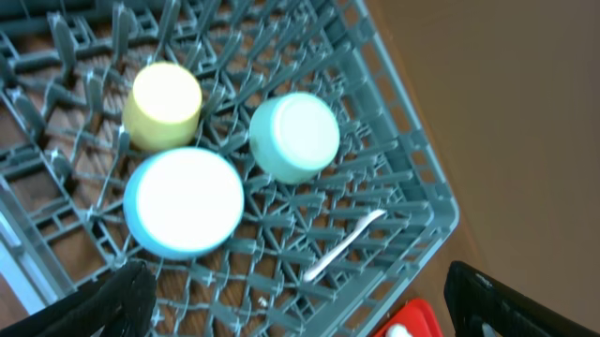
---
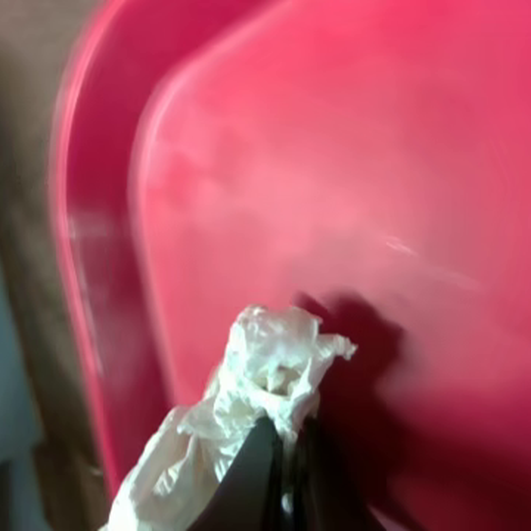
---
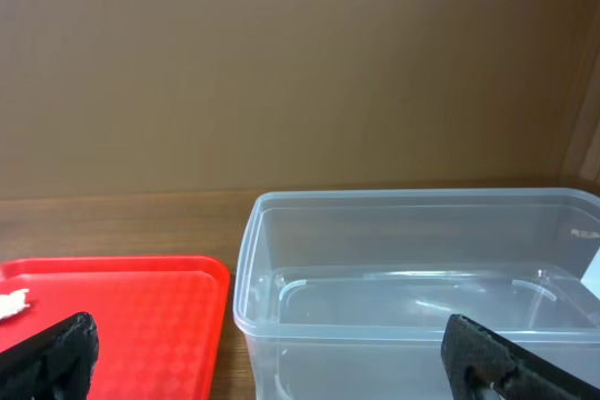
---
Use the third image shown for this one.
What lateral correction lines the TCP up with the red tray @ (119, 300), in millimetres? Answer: left: 159 millimetres
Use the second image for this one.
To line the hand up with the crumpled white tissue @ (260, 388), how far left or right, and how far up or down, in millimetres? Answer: left: 4 millimetres and up: 18 millimetres
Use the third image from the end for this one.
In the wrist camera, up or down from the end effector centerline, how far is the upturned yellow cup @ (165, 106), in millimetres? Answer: up: 2 millimetres
